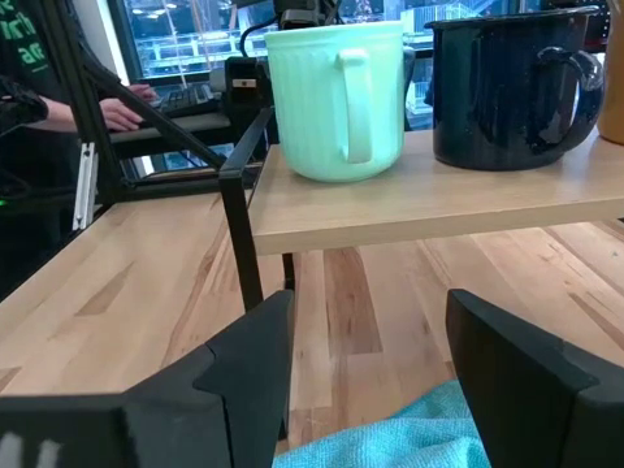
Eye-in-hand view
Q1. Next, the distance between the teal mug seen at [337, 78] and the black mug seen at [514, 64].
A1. Around 100 millimetres

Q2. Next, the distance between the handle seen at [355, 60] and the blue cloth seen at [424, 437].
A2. Around 210 millimetres

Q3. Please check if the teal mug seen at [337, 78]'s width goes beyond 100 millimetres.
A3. No

